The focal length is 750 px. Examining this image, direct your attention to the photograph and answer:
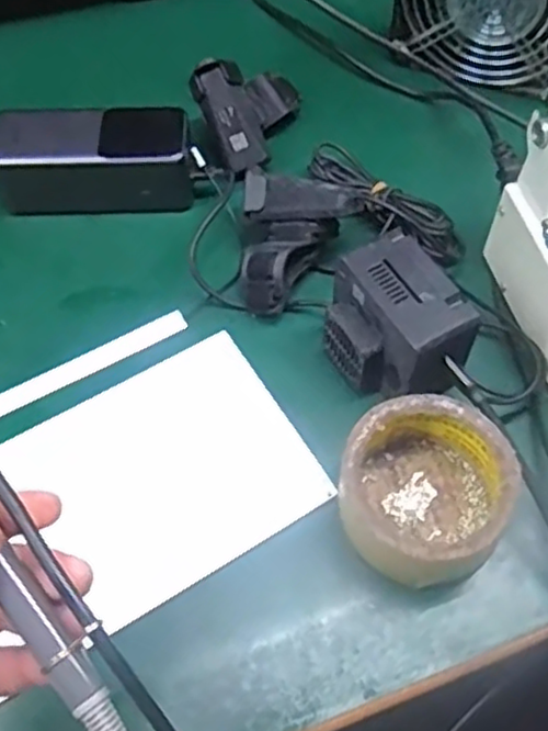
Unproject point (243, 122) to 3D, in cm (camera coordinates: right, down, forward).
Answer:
(-2.1, -17.0, 51.9)

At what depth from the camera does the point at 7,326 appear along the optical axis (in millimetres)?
481

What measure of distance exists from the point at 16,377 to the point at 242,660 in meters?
0.213

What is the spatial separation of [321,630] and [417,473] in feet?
0.322

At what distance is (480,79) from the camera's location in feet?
1.844

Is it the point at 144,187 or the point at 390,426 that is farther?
the point at 144,187

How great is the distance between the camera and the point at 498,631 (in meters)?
0.378

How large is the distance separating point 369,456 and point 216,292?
0.151 metres

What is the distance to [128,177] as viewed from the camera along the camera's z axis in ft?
1.624

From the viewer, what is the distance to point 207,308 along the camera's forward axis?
480 mm

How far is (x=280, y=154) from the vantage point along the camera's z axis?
0.639 meters

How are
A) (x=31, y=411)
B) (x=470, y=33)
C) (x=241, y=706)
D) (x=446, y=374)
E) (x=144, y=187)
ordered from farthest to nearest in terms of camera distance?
(x=470, y=33) > (x=144, y=187) > (x=31, y=411) > (x=446, y=374) > (x=241, y=706)

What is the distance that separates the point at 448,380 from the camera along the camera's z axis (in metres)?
0.409

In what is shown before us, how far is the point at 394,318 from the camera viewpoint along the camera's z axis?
0.397 metres

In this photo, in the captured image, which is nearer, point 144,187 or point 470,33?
point 144,187

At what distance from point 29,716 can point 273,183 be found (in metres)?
0.329

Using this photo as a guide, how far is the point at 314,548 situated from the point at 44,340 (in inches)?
8.36

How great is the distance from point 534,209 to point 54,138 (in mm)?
310

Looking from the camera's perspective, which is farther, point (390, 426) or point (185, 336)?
point (185, 336)

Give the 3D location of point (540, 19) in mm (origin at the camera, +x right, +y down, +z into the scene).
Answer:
(194, -251, 527)

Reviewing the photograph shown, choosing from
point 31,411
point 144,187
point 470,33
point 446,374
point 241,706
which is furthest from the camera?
point 470,33

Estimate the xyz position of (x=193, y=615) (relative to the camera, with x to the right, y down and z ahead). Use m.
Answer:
(-0.041, 0.127, 0.385)

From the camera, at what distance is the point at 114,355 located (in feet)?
1.527
